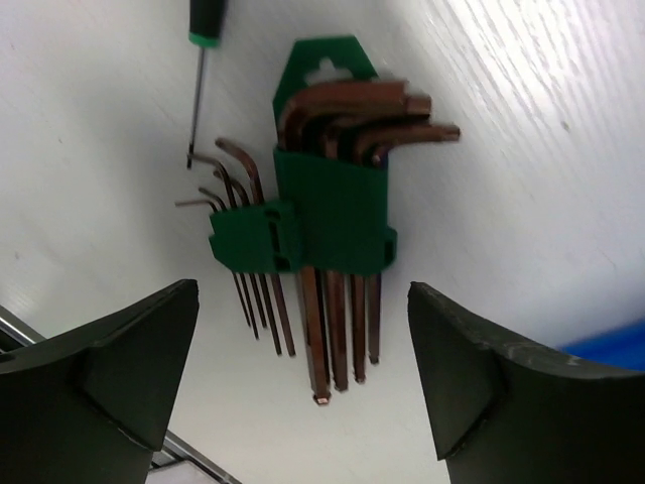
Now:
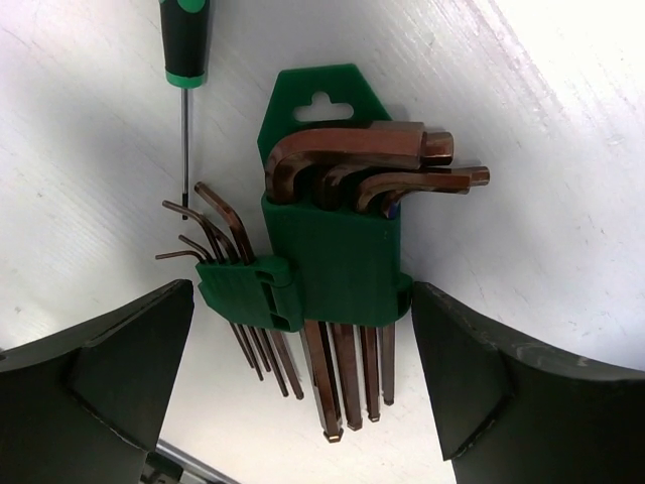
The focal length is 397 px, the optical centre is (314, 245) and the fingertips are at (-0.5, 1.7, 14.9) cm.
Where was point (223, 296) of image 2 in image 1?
[231, 245]
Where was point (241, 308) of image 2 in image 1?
[246, 254]
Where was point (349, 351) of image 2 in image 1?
[339, 303]
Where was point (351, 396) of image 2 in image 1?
[339, 355]
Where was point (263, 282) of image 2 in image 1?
[270, 222]
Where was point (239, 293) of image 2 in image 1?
[246, 239]
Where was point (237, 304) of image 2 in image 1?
[243, 250]
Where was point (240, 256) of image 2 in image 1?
[251, 202]
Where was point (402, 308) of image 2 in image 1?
[389, 258]
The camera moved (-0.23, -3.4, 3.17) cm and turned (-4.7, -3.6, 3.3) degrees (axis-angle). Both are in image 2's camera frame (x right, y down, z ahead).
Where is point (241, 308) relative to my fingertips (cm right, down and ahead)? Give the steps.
Same point in image 1: (246, 254)
Lens distortion: small
With the camera's turn undone = (246, 254) rotated by (4.7, 3.6, -3.3) degrees = (271, 225)
Parallax in y = 225 - 308 = -83 px
Pixels from centre = 225 - 245 = -20 px
Depth = (focal length × move down - pixels from centre × move ahead) / parallax = (397 × (-3.4) - (-20) × 3.17) / (-83) = (-1349.8 - (-63.4)) / (-83) = -1286.4 / (-83) = 15.5 cm
Right of the camera = (x - centre x) × depth / focal length = (241 - 314) × 15.5 / 397 = -2.9 cm
Down from the camera = (y - centre y) × depth / focal length = (308 - 245) × 15.5 / 397 = 2.5 cm
From the fingertips = (right, down, depth) - fingertips = (-2.9, 2.5, 15.5) - (-0.5, 1.7, 14.9) = (-2.4, 0.8, 0.6) cm
Between the fingers? maybe
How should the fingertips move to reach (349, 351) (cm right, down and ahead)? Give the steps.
Same point in image 1: (339, 303)
Lens distortion: small
With the camera's turn undone = (339, 303) rotated by (4.7, 3.6, -3.3) degrees = (366, 268)
Parallax in y = 268 - 351 = -83 px
Pixels from centre = 268 - 245 = 23 px
Depth = (focal length × move down - pixels from centre × move ahead) / parallax = (397 × (-3.4) - 23 × 3.17) / (-83) = (-1349.8 - 72.91) / (-83) = -1422.71 / (-83) = 17.1 cm
Right of the camera = (x - centre x) × depth / focal length = (349 - 314) × 17.1 / 397 = 1.5 cm
Down from the camera = (y - centre y) × depth / focal length = (351 - 245) × 17.1 / 397 = 4.6 cm
From the fingertips = (right, down, depth) - fingertips = (1.5, 4.6, 17.1) - (-0.5, 1.7, 14.9) = (2.0, 2.9, 2.2) cm
Between the fingers? no
